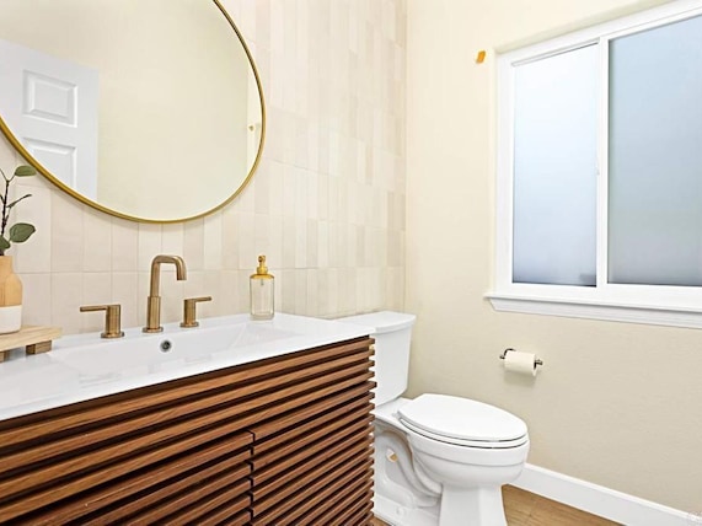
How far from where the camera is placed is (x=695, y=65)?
1.64 m

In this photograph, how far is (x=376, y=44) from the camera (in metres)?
2.11

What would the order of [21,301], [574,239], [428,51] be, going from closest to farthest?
[21,301] → [574,239] → [428,51]

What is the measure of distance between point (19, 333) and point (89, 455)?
0.36 m

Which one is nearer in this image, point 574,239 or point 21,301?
point 21,301

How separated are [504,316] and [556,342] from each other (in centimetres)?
24

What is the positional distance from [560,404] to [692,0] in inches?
66.2

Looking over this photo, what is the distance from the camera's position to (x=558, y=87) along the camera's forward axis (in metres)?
1.96

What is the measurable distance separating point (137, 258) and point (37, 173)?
11.9 inches

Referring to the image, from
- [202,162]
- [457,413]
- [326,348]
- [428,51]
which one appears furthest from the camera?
[428,51]

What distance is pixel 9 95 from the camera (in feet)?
3.15

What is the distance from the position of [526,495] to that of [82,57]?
2.26 meters

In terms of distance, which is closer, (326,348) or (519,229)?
(326,348)

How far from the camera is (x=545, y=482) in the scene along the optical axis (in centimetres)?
188

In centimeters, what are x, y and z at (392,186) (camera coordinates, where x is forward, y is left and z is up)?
(224, -22, 40)

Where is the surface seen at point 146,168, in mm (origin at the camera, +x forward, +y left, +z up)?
(1218, 577, 266)

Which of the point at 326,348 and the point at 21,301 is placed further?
the point at 326,348

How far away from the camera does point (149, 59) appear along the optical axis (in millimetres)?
1223

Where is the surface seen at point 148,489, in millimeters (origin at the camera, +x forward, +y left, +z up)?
(712, 335, -375)

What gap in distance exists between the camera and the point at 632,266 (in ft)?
5.78

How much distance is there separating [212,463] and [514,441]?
1020mm

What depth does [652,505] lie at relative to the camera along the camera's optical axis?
1639 mm

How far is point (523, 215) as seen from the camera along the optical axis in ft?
6.73
